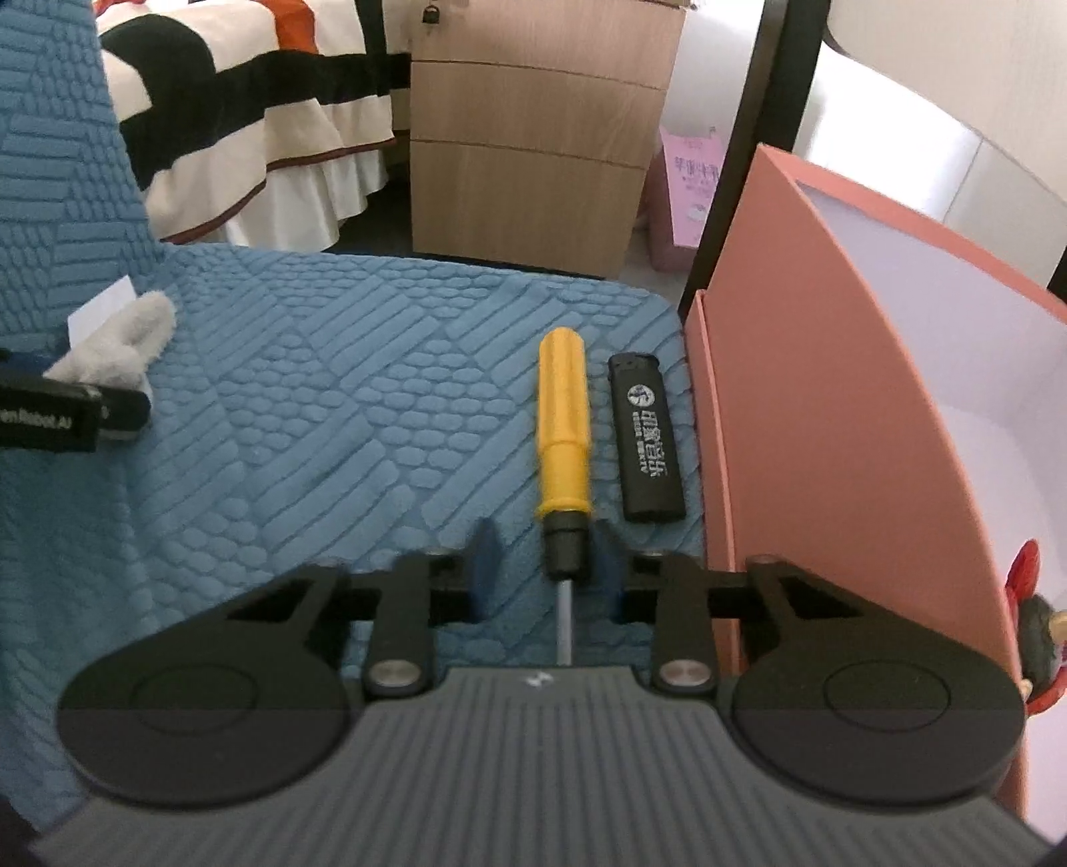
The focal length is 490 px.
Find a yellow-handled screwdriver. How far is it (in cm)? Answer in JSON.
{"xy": [565, 437], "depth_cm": 18.6}
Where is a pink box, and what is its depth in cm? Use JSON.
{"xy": [683, 173], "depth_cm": 92.5}
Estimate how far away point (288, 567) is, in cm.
15.8
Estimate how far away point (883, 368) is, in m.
0.090
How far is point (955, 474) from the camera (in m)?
0.063
